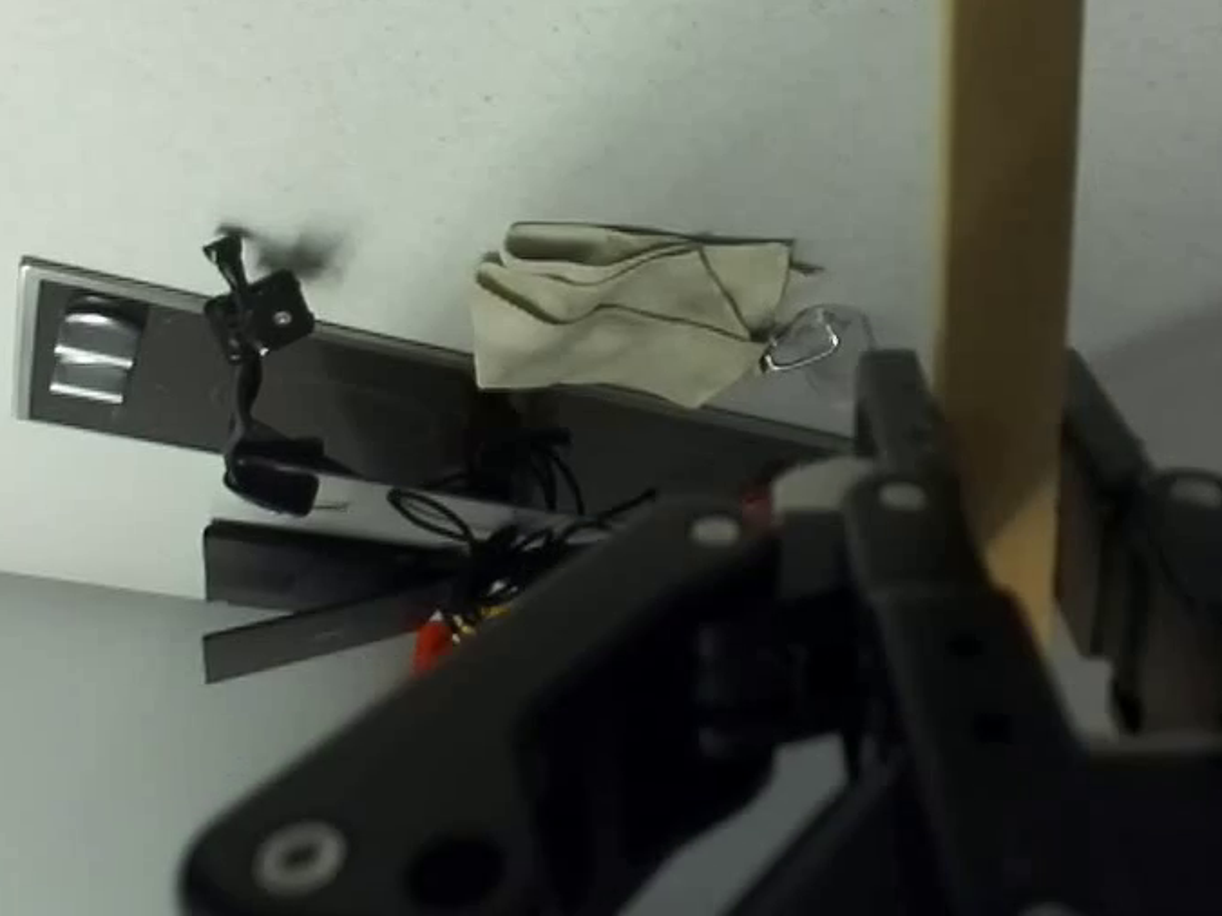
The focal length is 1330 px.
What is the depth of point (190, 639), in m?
1.643
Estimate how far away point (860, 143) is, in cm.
52.1
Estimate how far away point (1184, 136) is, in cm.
50.3
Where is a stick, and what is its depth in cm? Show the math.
Position in the image: (1018, 29)
Opposite edges: (939, 126), (1077, 133)
Span in pixels = sqrt((1077 - 939)^2 + (133 - 126)^2) = 138 px
True span: about 1.4 cm
Distance from the camera = focal length * true span / span in pixels = 1330 * 1.4 / 138 = 13.5 cm
